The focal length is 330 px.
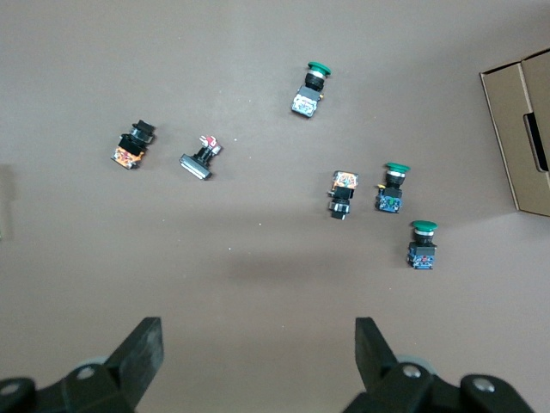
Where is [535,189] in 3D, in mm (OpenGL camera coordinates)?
(396, 28, -504)

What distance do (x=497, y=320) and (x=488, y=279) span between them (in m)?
0.081

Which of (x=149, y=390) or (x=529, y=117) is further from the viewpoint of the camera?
(x=149, y=390)

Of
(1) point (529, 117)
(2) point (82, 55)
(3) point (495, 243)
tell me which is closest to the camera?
(1) point (529, 117)

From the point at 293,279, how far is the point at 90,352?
1.258 ft

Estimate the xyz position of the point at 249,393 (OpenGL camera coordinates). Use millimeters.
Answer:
(-50, -338, -601)

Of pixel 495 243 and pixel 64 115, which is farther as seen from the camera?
pixel 495 243

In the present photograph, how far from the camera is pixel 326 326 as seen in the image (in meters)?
0.585

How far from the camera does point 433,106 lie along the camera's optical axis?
53.4cm

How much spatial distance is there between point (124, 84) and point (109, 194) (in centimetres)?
17.8

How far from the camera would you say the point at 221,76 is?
20.50 inches

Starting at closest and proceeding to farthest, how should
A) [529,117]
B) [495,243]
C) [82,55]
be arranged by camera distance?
[529,117] < [82,55] < [495,243]

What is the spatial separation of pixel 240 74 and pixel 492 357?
66.5 cm

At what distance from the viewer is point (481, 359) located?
1.968 ft

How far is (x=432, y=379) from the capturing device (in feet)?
0.331

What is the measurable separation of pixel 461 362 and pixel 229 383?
425mm

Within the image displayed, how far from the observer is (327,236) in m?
0.562

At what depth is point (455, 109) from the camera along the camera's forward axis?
53.5 centimetres

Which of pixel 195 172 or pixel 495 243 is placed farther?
pixel 495 243

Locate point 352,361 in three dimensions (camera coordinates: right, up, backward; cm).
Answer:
(13.6, -27.7, -59.5)

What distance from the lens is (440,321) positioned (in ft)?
1.928

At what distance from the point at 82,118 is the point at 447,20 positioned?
0.597m

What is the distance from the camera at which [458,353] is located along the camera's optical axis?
23.50 inches
